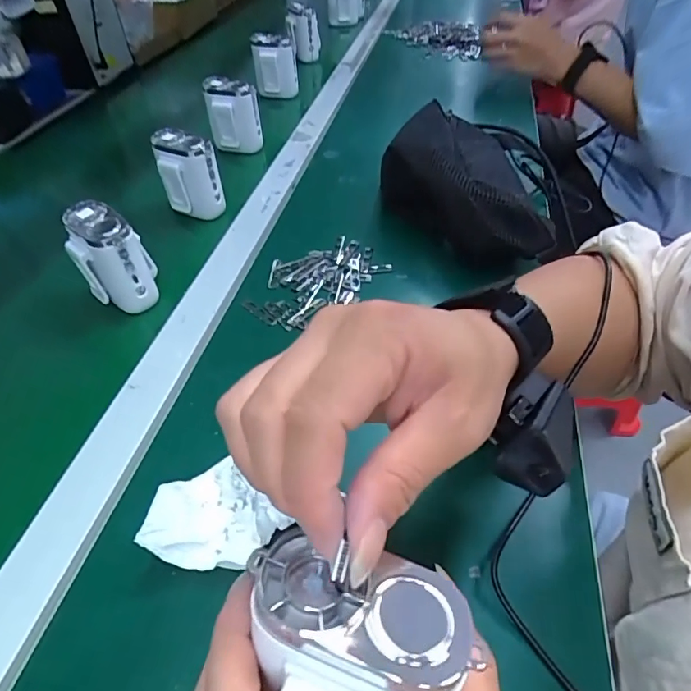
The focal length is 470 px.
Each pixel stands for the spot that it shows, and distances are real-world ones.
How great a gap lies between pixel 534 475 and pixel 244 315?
0.296 m

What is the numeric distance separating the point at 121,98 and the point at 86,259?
2.170 ft

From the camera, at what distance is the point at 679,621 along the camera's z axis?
19.5 centimetres

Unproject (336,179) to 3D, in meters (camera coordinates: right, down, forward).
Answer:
(-0.011, -0.211, 0.597)

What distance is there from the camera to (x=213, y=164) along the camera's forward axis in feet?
1.653

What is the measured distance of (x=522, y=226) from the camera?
408 mm

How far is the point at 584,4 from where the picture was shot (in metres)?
1.370

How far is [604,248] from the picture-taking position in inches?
12.23

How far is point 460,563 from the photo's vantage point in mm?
278

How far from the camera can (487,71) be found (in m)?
0.776

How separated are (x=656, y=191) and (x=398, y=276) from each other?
0.599 m

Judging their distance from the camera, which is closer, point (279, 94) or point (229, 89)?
point (229, 89)

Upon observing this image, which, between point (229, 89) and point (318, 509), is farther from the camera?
point (229, 89)

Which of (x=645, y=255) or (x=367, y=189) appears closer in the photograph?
(x=645, y=255)

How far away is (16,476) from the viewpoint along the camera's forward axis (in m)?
0.589

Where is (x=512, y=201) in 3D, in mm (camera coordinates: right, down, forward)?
(144, -124, 406)

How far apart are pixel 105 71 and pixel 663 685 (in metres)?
1.030

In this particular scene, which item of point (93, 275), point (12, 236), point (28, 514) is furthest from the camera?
point (12, 236)

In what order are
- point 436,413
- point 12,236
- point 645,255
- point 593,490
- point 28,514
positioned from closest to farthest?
point 436,413 < point 645,255 < point 593,490 < point 28,514 < point 12,236

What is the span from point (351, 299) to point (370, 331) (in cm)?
28.8

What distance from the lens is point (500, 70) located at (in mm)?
767

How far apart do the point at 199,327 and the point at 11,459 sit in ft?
1.243

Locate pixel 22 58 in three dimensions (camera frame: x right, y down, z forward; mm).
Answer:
(-483, -429, 705)
